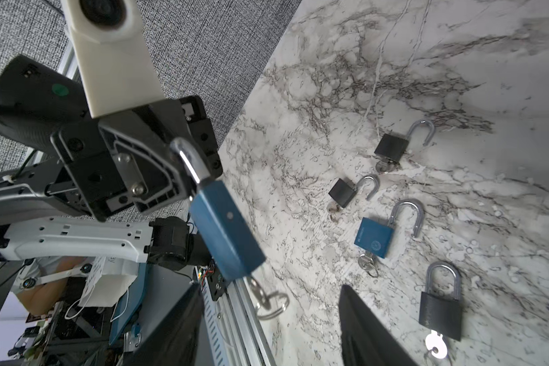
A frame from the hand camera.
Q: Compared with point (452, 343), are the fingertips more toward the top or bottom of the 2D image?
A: Top
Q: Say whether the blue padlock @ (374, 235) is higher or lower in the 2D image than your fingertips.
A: Higher
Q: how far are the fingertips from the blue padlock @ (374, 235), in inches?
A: 8.4 in
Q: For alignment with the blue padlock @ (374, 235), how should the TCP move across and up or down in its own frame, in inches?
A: Right by 4.9 in, down by 3.9 in
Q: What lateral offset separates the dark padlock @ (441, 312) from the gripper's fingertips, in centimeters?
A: Right by 15.6 cm
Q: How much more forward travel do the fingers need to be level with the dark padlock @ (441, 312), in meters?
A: 0.065 m
